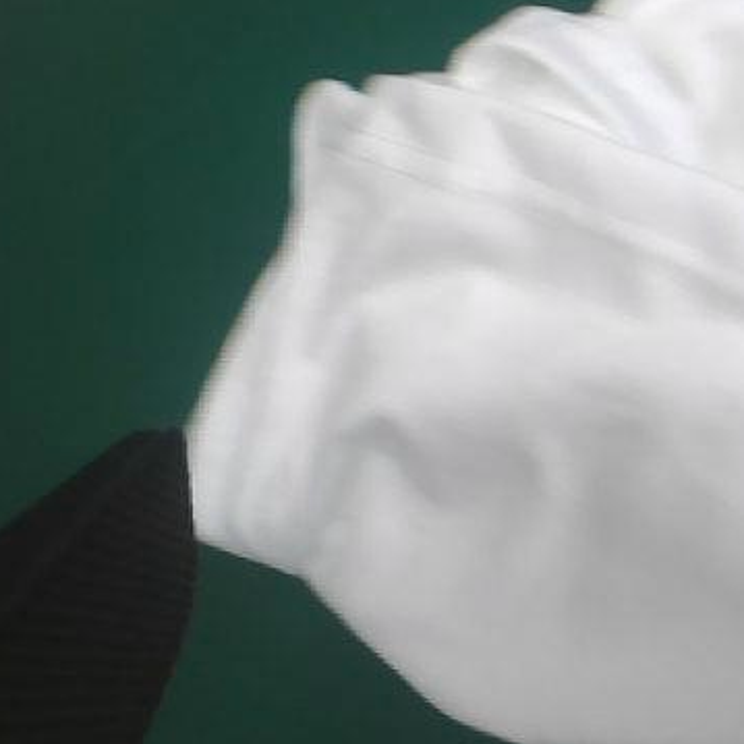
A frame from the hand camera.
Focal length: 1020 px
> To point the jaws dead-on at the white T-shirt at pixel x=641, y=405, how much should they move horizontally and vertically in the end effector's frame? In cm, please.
Go 4 centimeters to the right and 6 centimeters down.
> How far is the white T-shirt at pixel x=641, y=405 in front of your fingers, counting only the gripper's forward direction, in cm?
It's 12 centimeters.
